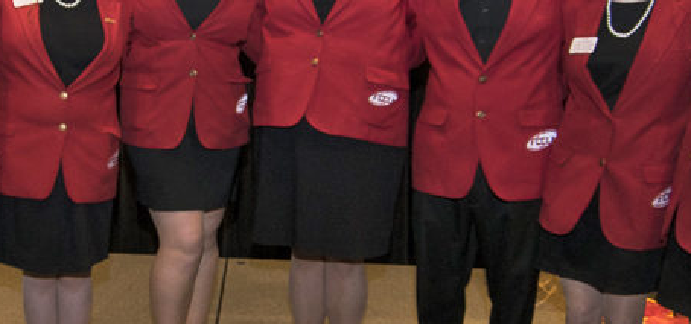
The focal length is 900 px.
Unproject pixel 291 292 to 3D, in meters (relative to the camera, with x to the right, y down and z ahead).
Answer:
(-0.19, 0.46, 3.19)

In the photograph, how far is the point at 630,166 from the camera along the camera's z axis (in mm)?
2542

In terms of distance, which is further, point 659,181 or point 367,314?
point 367,314

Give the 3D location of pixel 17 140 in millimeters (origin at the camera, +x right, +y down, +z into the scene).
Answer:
(-978, -65, 2591)

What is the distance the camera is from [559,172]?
268 centimetres

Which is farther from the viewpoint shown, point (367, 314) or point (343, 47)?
point (367, 314)

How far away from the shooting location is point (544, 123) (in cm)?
275

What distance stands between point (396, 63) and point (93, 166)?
3.22 feet

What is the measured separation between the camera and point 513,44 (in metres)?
2.68

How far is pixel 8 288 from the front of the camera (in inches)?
171

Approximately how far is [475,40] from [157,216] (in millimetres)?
1150

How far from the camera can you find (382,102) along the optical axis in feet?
9.30

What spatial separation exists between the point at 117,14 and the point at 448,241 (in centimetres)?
124

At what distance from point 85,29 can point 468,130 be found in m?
1.16

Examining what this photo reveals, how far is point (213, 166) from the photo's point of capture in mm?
2931

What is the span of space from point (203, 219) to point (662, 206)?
53.8 inches

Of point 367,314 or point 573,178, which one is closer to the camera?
point 573,178

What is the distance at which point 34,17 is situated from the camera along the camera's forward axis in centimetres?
256

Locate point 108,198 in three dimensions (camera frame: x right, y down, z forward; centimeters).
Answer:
(-75, 12, 278)

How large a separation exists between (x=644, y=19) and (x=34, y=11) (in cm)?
168

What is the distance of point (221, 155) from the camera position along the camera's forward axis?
2.95 meters
